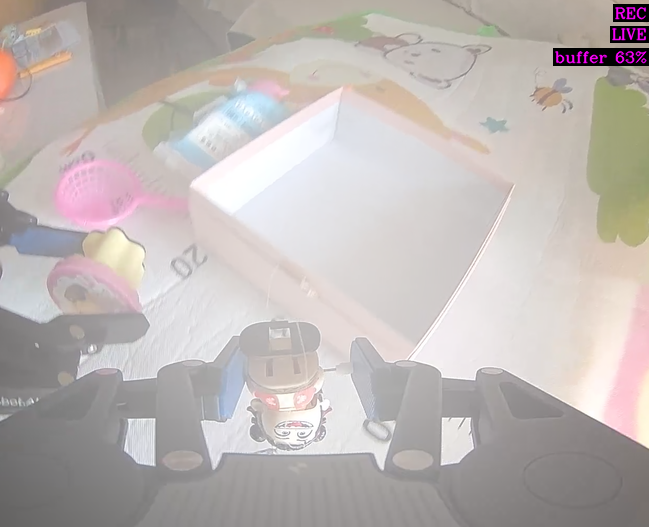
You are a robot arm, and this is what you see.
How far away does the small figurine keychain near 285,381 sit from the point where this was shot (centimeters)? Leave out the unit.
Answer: 11.8
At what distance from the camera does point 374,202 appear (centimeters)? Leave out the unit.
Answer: 37.0
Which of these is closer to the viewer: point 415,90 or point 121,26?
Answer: point 415,90
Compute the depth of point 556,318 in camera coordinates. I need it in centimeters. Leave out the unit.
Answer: 31.6
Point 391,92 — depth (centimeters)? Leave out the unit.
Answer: 51.9
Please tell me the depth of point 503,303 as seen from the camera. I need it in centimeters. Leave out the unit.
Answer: 32.4
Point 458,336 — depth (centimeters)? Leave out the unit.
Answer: 30.3
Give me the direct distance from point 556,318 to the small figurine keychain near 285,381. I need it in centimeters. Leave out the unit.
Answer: 30.3
